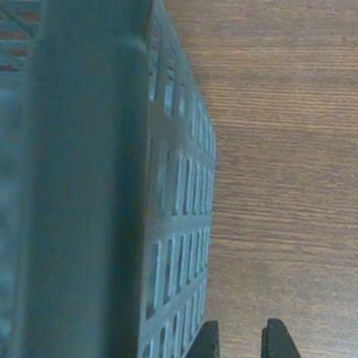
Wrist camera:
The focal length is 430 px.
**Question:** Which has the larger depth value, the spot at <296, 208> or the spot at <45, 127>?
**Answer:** the spot at <296, 208>

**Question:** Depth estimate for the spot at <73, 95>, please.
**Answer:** 66 mm

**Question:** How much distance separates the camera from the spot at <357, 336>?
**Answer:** 301 mm

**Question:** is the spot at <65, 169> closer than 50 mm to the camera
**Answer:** nope

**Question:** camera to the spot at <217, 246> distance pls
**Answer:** 337 mm

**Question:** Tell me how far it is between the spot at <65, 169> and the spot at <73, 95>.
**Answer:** 11 mm

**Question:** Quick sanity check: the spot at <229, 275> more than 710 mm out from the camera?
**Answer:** nope

